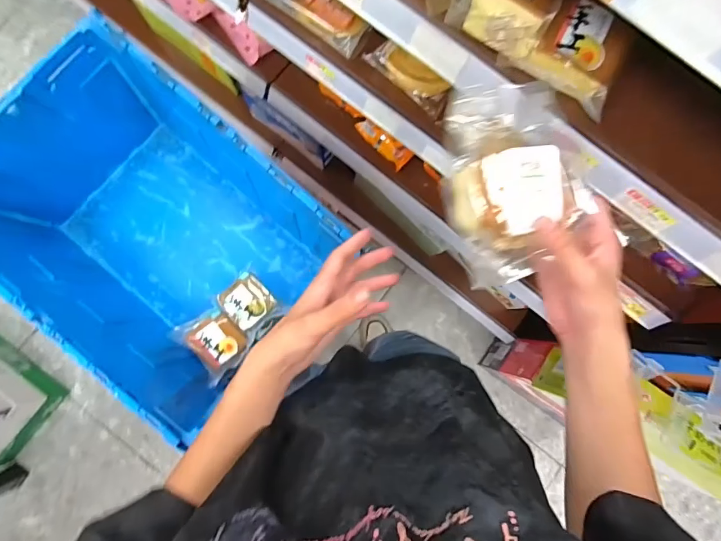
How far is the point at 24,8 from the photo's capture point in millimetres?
1502

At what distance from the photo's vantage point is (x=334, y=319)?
1.186 ft

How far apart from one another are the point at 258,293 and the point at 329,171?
22.98 inches

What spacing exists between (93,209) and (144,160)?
156 millimetres

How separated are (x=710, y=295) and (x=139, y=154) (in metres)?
1.133

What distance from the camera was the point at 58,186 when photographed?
882 millimetres

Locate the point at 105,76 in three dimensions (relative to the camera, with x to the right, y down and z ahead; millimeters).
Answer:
(-473, -358, 790)

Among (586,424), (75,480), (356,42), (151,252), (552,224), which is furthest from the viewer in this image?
(75,480)

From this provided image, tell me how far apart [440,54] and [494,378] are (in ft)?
3.826

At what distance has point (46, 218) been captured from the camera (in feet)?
2.957

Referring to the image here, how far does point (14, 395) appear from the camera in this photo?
46.40 inches

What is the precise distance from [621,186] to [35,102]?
0.901 m

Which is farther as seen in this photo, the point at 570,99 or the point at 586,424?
the point at 570,99

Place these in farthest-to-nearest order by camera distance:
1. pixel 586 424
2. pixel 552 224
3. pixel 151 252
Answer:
pixel 151 252, pixel 586 424, pixel 552 224

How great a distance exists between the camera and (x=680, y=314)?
709 millimetres

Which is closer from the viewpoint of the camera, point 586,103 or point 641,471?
point 641,471

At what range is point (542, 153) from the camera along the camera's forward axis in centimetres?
34.9

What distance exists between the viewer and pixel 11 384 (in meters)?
1.196

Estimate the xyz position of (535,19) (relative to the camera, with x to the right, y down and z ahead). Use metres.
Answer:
(0.180, -0.258, 0.438)

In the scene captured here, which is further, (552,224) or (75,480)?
(75,480)

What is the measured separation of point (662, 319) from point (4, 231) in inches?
45.86

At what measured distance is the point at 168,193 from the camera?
0.959 m

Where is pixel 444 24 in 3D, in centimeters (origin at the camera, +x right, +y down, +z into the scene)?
(9.5, -27.9, 48.4)
